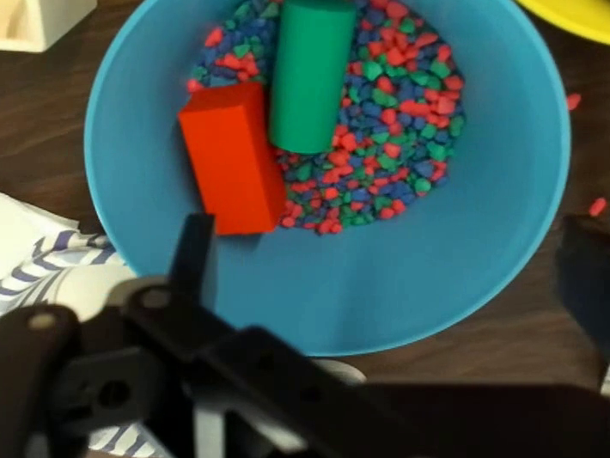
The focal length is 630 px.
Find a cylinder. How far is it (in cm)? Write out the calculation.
Location: (313, 72)
Endpoints: (274, 67), (343, 77)
Size in pixels = sqrt((343 - 274)**2 + (77 - 67)**2) = 70 px
True size ~ 2.8 cm
Distance from the camera = focal length * true size / size in pixels = 630 * 2.8 / 70 = 25.2 cm
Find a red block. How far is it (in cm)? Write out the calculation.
Location: (236, 166)
Endpoints: (217, 87), (253, 234)
Size in pixels = sqrt((253 - 217)**2 + (234 - 87)**2) = 151 px
True size ~ 6.5 cm
Distance from the camera = focal length * true size / size in pixels = 630 * 6.5 / 151 = 27.1 cm
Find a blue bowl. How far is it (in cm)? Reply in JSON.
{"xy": [504, 155], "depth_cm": 24.9}
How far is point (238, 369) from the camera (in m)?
0.09
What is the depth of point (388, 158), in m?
0.28
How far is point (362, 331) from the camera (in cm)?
27.2
